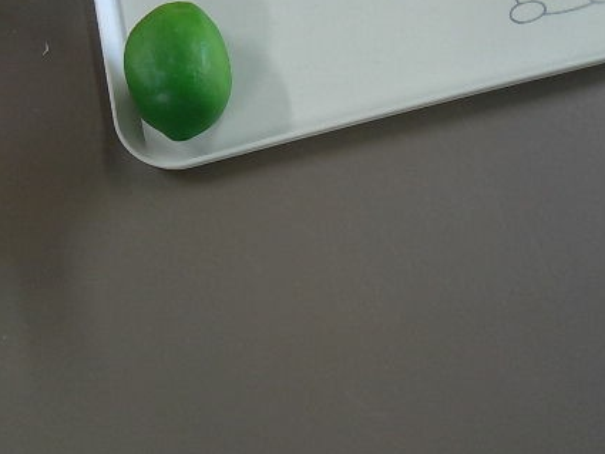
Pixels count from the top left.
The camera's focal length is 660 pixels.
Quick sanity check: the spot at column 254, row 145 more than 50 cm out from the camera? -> Nope.
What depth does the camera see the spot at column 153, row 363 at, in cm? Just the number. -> 34
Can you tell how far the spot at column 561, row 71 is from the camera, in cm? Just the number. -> 34
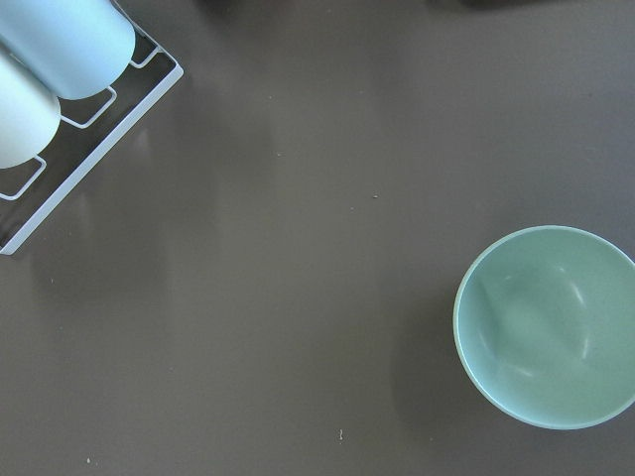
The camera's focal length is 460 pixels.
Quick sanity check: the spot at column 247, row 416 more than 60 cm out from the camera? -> Nope.
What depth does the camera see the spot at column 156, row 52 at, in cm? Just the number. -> 41
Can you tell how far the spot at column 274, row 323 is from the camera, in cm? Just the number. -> 38
